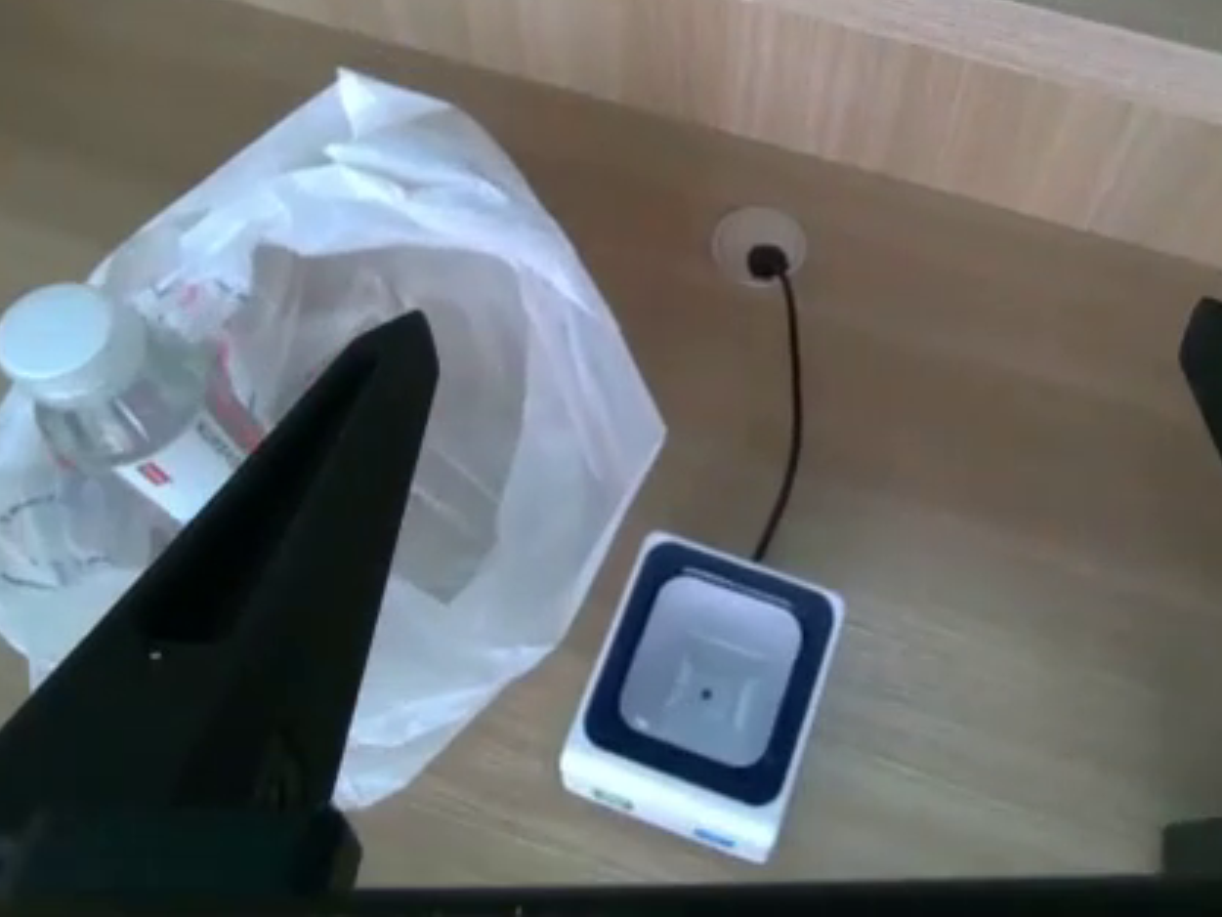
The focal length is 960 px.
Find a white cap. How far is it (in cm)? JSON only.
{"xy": [71, 335], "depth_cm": 32.4}
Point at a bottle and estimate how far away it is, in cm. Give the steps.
Pixel: (136, 417)
Edge pixels: (80, 470), (155, 327)
Size in pixels = √((155 − 80)² + (470 − 327)²) = 161 px
Real size ≈ 5.7 cm
Depth = focal length × real size ÷ size in pixels = 960 × 5.7 ÷ 161 = 34.0 cm
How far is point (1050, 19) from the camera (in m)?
0.364
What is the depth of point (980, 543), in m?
0.530
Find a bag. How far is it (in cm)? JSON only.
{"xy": [370, 218], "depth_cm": 43.1}
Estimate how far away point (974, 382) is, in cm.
58.0
